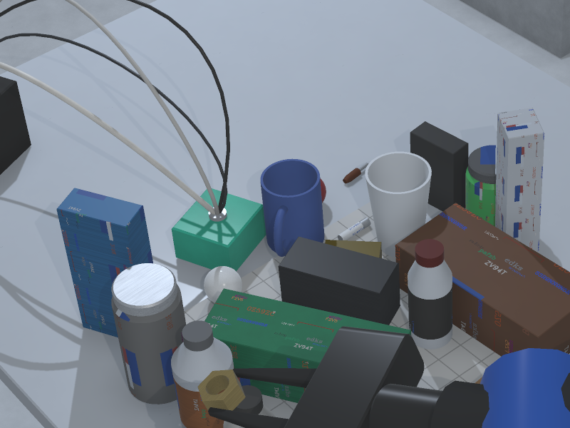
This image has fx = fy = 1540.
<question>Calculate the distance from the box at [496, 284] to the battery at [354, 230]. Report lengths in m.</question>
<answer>0.23</answer>
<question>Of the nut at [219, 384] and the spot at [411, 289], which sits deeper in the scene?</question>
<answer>spot at [411, 289]</answer>
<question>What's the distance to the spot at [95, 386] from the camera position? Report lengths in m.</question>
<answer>1.66</answer>
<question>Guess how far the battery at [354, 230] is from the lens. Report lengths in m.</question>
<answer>1.80</answer>
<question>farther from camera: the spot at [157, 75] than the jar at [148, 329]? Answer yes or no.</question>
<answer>yes</answer>
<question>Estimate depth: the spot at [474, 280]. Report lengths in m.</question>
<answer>1.64</answer>
